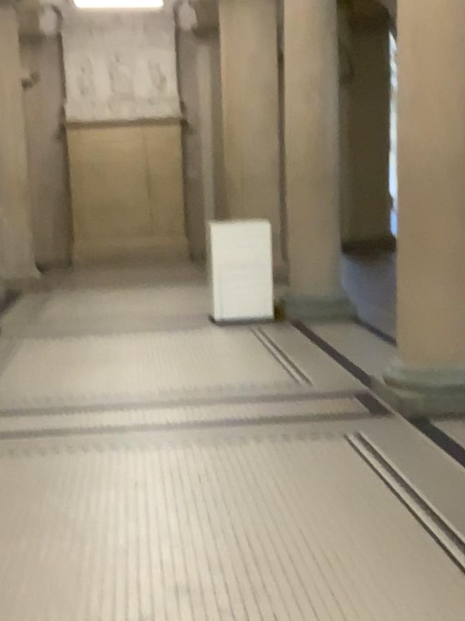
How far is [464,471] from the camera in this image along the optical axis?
15.4 ft

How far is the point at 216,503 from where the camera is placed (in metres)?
4.39

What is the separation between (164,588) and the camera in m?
3.49

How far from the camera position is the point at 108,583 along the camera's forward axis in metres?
3.54

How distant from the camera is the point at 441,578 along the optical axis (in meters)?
3.51

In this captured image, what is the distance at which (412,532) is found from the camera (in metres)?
3.97
